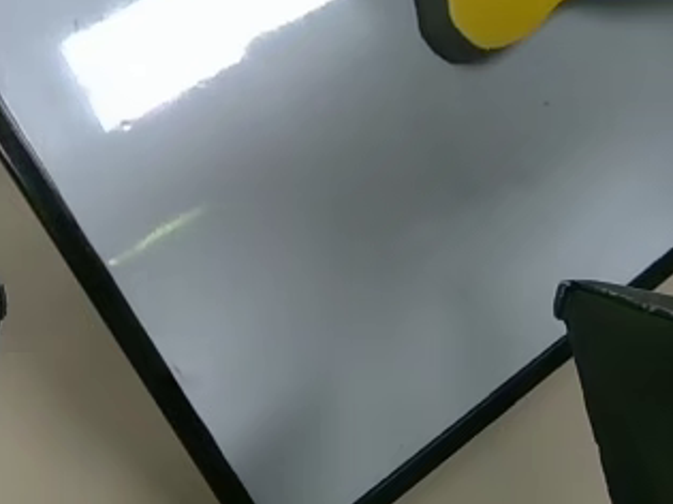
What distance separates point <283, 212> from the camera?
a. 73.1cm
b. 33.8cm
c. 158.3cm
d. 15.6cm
d. 15.6cm

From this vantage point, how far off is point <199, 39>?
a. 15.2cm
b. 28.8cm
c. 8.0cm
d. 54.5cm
a. 15.2cm

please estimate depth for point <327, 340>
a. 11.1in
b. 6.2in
b. 6.2in

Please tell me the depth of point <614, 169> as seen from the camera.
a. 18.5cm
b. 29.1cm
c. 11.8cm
a. 18.5cm

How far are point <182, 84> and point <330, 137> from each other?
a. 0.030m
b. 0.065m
a. 0.030m

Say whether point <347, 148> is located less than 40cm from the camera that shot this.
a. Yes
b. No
a. Yes

